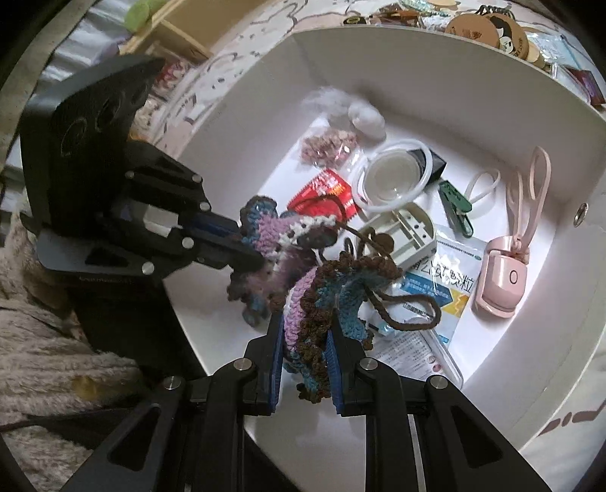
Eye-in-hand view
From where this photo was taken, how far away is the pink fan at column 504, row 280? Depth: 11.9 cm.
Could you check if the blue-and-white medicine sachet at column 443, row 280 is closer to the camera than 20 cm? yes
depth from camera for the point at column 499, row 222 About 14.6 cm.
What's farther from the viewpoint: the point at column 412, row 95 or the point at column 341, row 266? The point at column 412, row 95 is deeper.
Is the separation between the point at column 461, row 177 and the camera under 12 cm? no
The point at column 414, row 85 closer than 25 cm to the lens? yes
